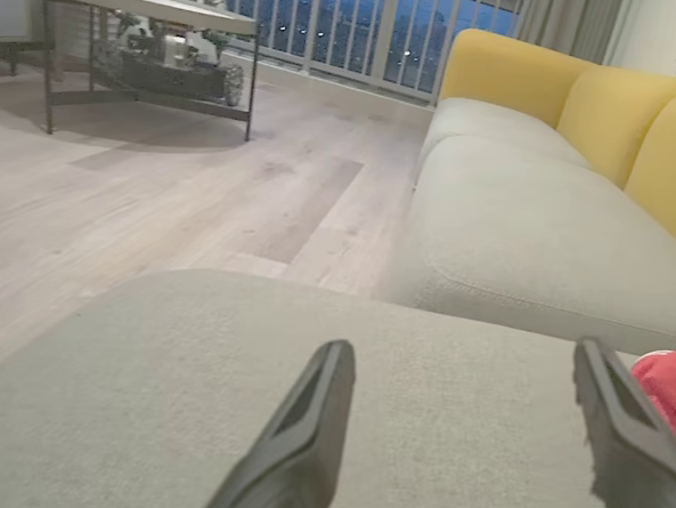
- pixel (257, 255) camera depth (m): 1.45
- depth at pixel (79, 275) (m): 1.23
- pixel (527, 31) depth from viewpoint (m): 3.47
